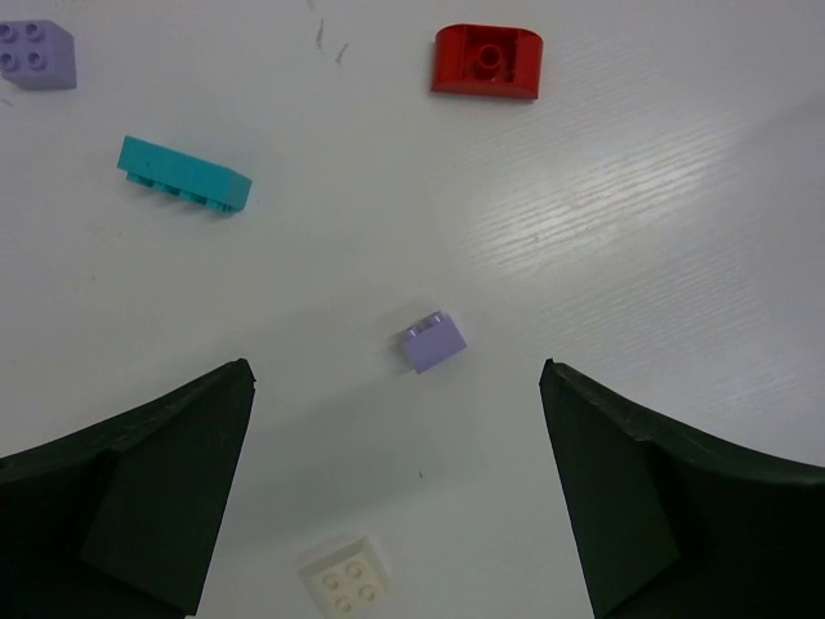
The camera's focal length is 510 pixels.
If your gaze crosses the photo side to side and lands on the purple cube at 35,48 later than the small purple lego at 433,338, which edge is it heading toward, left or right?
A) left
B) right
A) left
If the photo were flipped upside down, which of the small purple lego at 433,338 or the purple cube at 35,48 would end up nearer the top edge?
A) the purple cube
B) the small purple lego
B) the small purple lego
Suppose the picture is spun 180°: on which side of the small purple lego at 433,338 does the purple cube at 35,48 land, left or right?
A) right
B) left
A) right
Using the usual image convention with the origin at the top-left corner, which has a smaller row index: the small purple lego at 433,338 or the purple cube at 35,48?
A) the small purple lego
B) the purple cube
B) the purple cube
